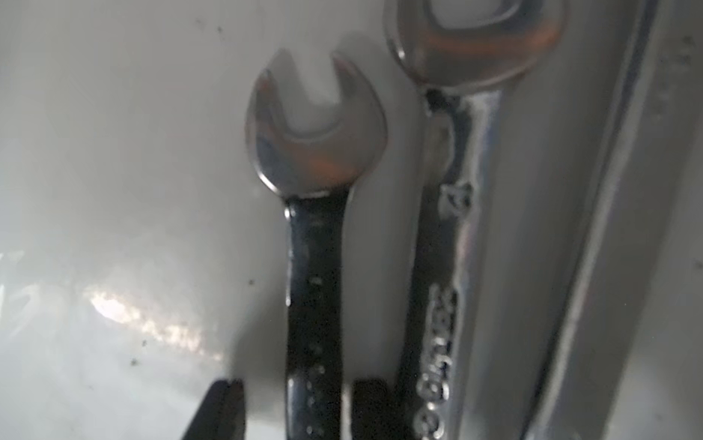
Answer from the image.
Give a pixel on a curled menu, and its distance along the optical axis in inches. Can't see any curled menu.
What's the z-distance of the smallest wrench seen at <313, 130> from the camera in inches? 3.4
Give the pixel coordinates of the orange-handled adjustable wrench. Not visible.
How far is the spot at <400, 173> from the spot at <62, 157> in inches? 2.4
